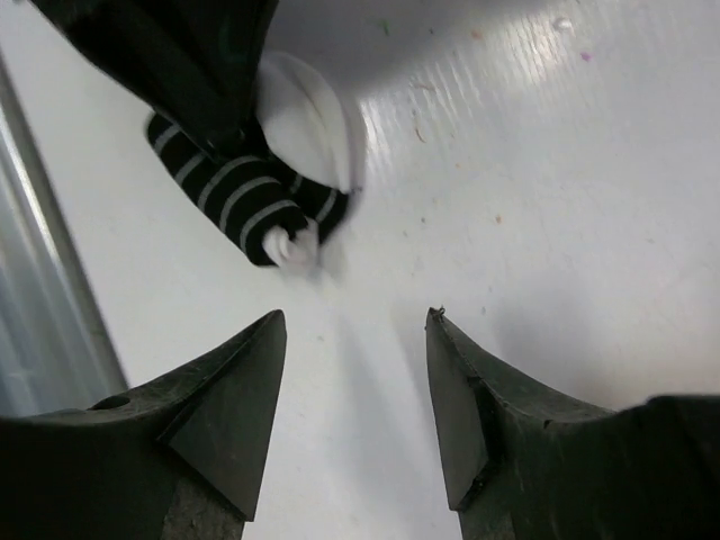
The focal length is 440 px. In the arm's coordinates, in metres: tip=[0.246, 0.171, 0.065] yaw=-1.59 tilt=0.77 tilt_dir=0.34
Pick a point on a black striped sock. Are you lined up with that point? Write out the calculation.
Black striped sock: pixel (241, 194)
Where the gripper would land, going straight down: (400, 288)
Error right in the picture ≈ -0.064 m
Error up in the picture ≈ 0.043 m
Picture right, in the arm's axes = (cos(yaw), sin(yaw)) = (cos(-1.59), sin(-1.59)) = (-0.019, -1.000)
Picture up, in the arm's axes = (-sin(yaw), cos(yaw)) = (1.000, -0.019)
Move = error right × picture right + error up × picture up = -0.064 × (-0.019, -1.000) + 0.043 × (1.000, -0.019) = (0.044, 0.063) m
New position = tip + move = (0.246, 0.171) + (0.044, 0.063) = (0.290, 0.234) m
Distance to move = √(0.044² + 0.063²) = 0.077 m
Lined up (within 0.02 m)? 0.077 ≥ 0.02, so no
